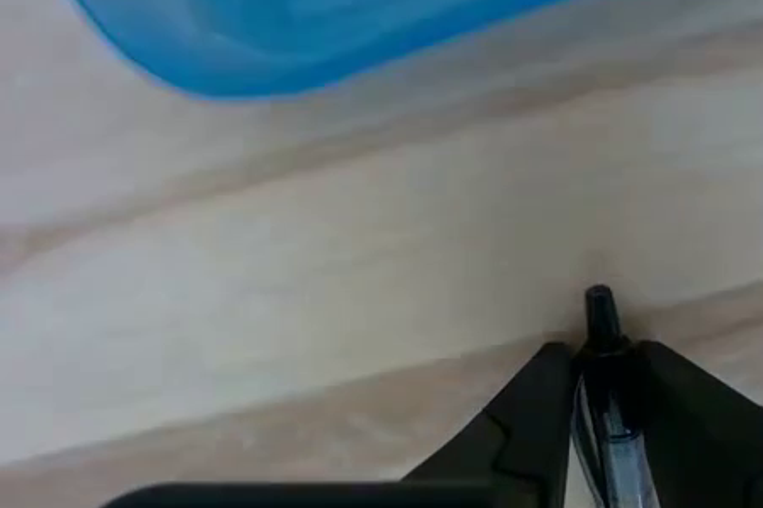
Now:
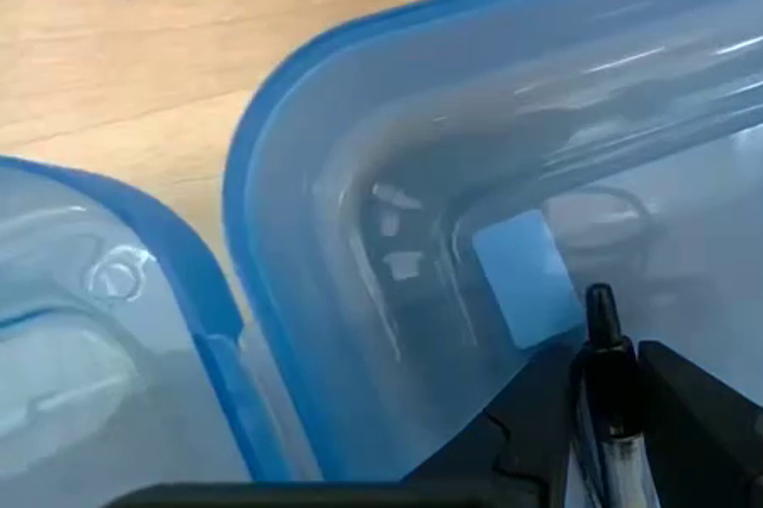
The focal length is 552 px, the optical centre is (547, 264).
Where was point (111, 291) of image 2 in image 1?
out of view
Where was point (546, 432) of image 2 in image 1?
on the gripper
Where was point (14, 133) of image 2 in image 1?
out of view
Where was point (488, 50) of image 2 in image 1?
out of view
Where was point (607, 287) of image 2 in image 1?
moved
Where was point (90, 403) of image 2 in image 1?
out of view
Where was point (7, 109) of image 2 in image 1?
out of view
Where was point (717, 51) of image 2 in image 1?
out of view
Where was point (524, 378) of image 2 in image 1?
on the gripper
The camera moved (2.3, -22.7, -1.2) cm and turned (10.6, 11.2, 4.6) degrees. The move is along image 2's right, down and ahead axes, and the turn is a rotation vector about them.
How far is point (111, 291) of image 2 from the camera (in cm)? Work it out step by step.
In image 1: out of view, so can't triangulate
Depth ~ 9.3 cm
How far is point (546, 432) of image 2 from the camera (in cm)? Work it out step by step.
In image 1: it moves with the camera, so can't triangulate
Depth ~ 6.9 cm
